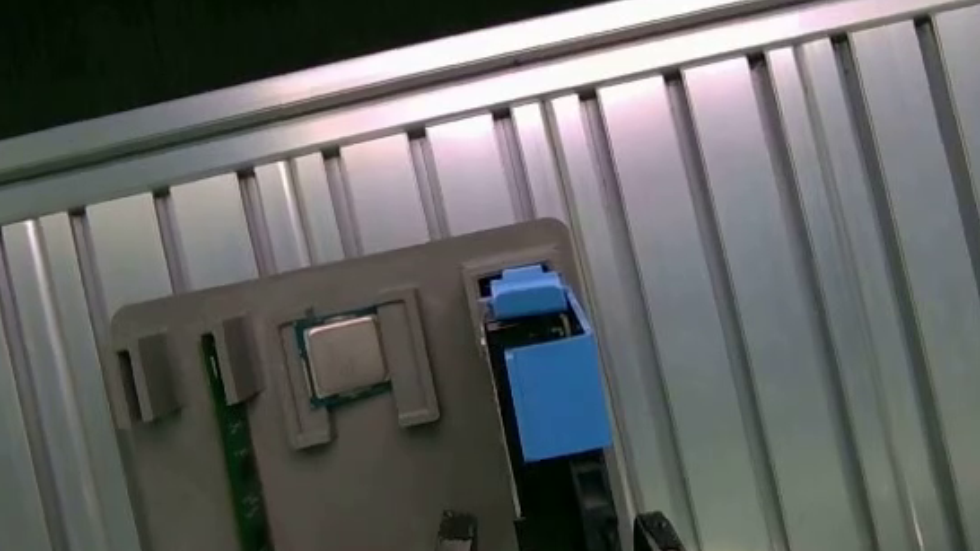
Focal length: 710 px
the square silver processor chip located at (345, 354) grip opening: 31mm
